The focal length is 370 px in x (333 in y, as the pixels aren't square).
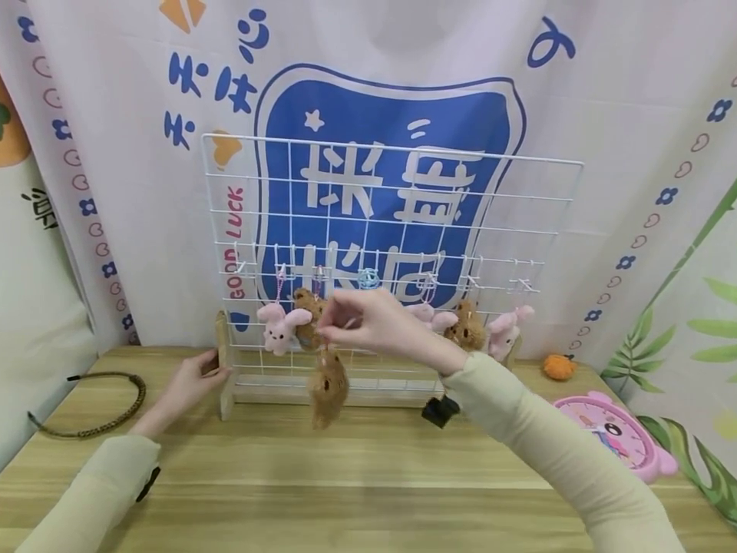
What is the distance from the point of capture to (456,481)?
0.538m

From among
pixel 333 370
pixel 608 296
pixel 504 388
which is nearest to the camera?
pixel 504 388

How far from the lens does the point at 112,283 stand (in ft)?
2.235

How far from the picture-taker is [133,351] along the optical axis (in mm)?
715

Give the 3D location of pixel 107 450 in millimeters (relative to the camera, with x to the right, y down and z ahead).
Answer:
(-287, 214, 394)

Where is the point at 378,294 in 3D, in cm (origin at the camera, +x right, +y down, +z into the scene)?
(1.0, 2.0, 37.4)

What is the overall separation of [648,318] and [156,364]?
92.6cm

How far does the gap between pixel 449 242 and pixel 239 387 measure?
45.9cm

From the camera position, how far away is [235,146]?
517 millimetres

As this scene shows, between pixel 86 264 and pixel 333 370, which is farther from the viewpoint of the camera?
pixel 86 264

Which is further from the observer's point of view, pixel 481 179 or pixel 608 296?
pixel 608 296

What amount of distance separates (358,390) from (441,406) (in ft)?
0.963

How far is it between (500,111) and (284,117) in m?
0.311

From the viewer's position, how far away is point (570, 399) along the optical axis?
694mm

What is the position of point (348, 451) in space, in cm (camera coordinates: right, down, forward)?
(-3.2, 30.0, 56.9)

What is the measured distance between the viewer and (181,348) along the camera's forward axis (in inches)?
28.87

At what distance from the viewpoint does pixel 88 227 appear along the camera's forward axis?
614 mm

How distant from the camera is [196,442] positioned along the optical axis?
538 millimetres

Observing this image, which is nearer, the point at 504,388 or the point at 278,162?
the point at 504,388

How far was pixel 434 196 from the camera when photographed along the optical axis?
22.24 inches

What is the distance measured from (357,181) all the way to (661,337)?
24.30 inches

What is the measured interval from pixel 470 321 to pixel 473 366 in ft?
0.567

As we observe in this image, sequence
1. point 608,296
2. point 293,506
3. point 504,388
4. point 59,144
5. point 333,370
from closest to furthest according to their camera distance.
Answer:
point 504,388
point 333,370
point 293,506
point 59,144
point 608,296
